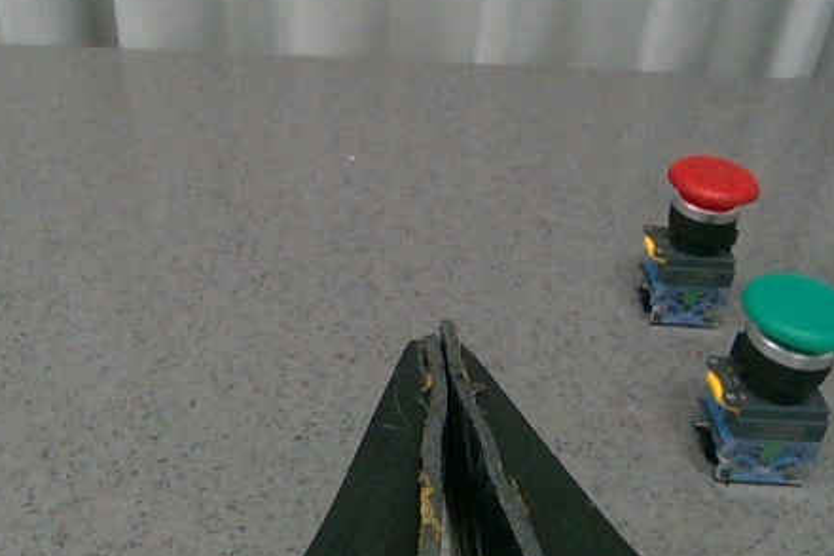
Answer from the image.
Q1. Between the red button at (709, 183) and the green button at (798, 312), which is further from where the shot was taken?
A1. I'd go with the red button.

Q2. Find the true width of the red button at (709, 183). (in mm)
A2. Something like 36 mm.

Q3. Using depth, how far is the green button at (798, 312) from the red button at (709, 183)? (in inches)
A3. Approximately 3.4 in.

